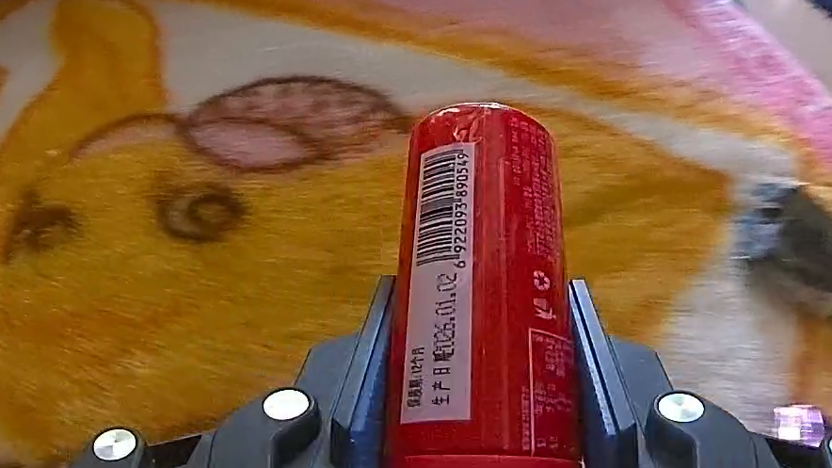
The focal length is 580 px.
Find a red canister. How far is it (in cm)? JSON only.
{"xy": [484, 318], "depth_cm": 9.5}
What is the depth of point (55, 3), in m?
0.210
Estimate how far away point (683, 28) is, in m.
0.329
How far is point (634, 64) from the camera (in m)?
0.282
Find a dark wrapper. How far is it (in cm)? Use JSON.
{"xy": [808, 252], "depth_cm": 19.7}
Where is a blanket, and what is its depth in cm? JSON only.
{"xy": [18, 196], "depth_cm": 14.3}
